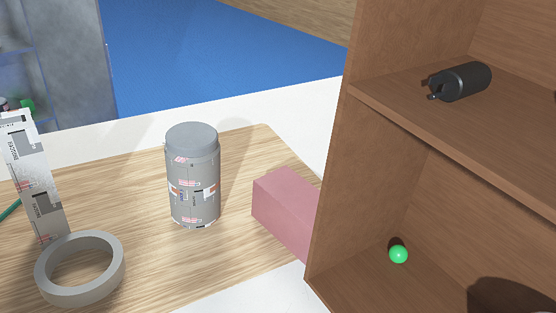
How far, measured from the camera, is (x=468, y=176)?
1.505 feet

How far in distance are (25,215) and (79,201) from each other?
72 mm

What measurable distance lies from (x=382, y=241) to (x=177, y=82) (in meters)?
2.500

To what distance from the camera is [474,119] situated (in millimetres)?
305

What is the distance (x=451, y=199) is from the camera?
1.602 feet

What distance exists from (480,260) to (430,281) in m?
0.070

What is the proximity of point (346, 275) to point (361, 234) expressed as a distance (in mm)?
57

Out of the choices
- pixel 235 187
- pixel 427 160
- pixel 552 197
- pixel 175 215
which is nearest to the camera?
pixel 552 197

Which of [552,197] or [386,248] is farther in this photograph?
[386,248]

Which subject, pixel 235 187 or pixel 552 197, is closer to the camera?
pixel 552 197

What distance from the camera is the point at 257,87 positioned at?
2.840m

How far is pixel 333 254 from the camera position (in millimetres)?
500

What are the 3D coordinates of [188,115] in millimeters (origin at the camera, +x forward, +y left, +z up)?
(811, 185, 85)

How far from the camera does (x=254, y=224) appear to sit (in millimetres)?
577

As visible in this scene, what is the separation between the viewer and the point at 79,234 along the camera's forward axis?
1.653ft

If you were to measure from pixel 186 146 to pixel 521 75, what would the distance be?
365 millimetres

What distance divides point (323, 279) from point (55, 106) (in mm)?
1618

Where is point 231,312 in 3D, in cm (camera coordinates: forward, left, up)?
(46.2, 5.4, -18.4)

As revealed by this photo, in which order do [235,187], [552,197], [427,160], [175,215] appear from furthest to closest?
[235,187] > [175,215] > [427,160] > [552,197]

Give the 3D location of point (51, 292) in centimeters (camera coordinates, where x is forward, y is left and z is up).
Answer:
(43.5, 25.3, -15.2)

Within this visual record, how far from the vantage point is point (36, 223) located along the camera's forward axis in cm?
47.1

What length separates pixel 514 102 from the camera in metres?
0.335

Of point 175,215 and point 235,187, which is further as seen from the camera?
point 235,187
